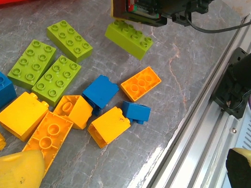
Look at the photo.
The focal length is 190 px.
The side-to-side move that centers the gripper on the lime brick near 129,38 is 0.7 cm to the left.
In the gripper's forward direction, the gap from the tips to the lime brick near 129,38 measures 19.2 cm.
